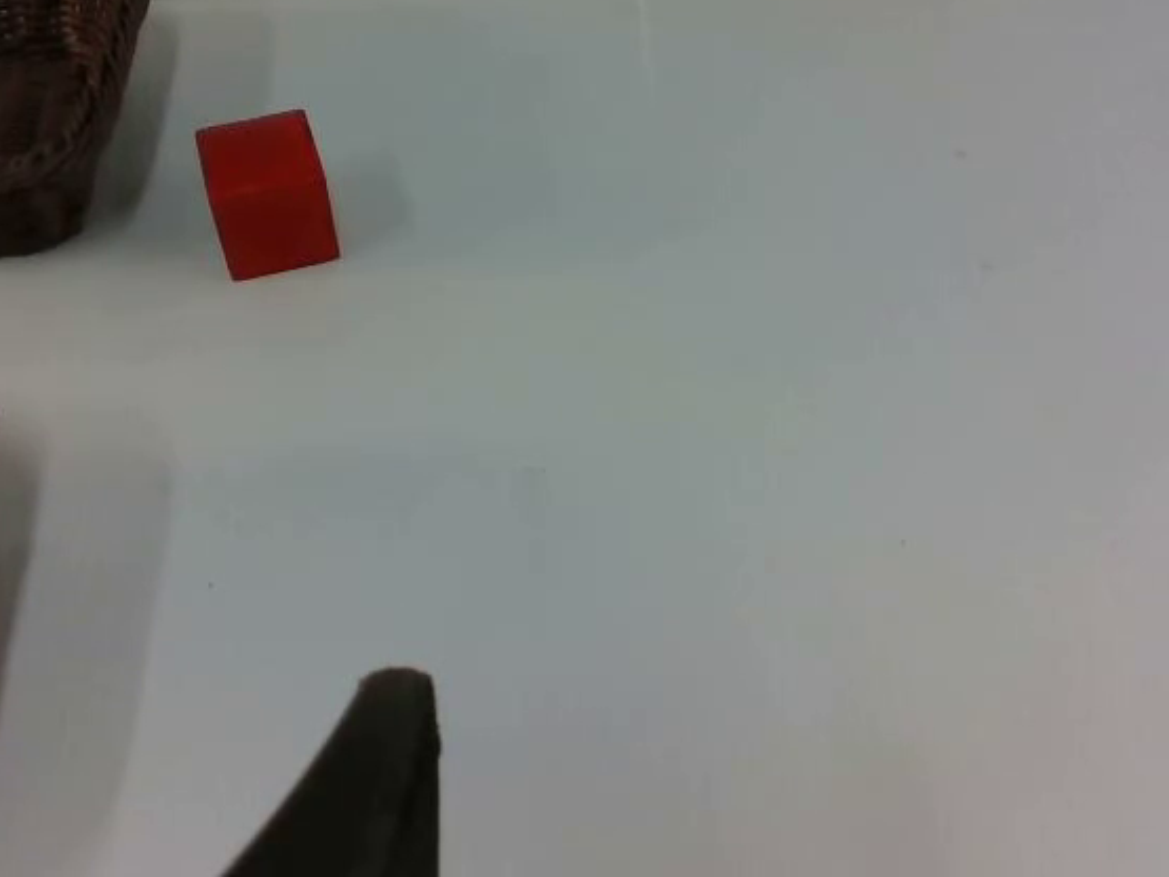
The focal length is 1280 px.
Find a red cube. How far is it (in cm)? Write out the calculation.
Position in the image: (266, 195)
Edge pixels: (251, 119), (285, 271)
Apparent size = √((285 - 251)² + (271 - 119)²) = 156 px
Real size ≈ 6.7 cm
Distance = focal length × real size / apparent size = 1280 × 6.7 / 156 = 55.0 cm
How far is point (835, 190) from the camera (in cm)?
58.7
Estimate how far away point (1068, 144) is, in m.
0.600
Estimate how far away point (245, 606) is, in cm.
45.8
